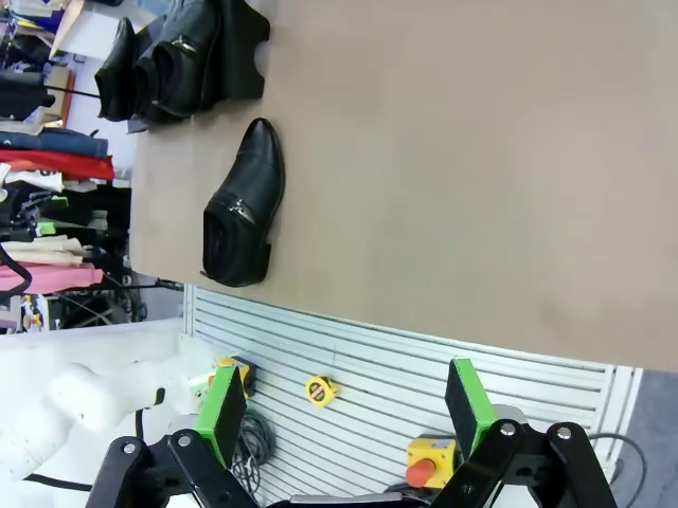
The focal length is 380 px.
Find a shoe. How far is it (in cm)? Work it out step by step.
Position in the image: (238, 214)
Edge pixels: (226, 285), (261, 118)
Apparent span = sqrt((261 - 226)^2 + (285 - 118)^2) = 171 px
True span: about 27.2 cm
Depth = focal length * true span / apparent span = 380 * 27.2 / 171 = 60.4 cm
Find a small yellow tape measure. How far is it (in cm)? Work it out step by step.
Position in the image: (321, 391)
Edge pixels: (309, 379), (331, 401)
Apparent span = sqrt((331 - 309)^2 + (401 - 379)^2) = 31 px
True span: about 6.0 cm
Depth = focal length * true span / apparent span = 380 * 6.0 / 31 = 73.5 cm
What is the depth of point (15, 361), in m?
1.265
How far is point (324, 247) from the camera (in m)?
0.551
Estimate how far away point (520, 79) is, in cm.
37.8
